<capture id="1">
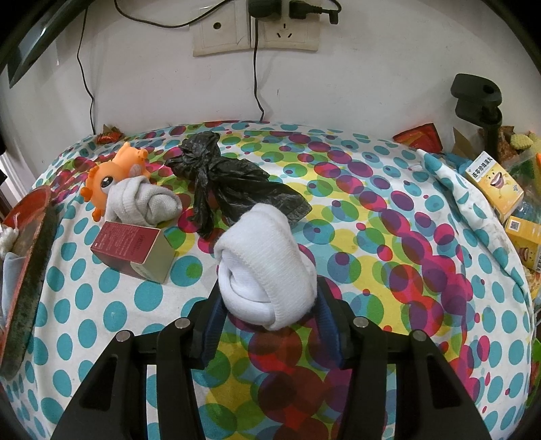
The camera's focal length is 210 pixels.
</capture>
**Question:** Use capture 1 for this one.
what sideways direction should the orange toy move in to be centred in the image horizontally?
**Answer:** Right

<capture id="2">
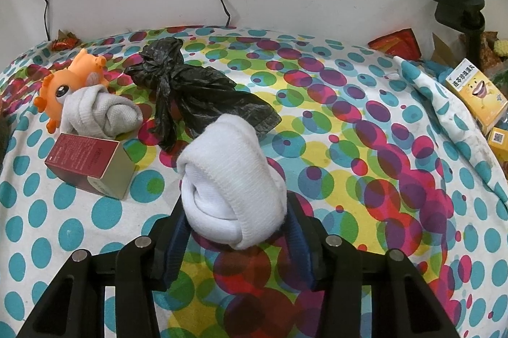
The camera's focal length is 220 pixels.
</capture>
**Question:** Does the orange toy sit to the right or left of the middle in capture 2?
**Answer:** Left

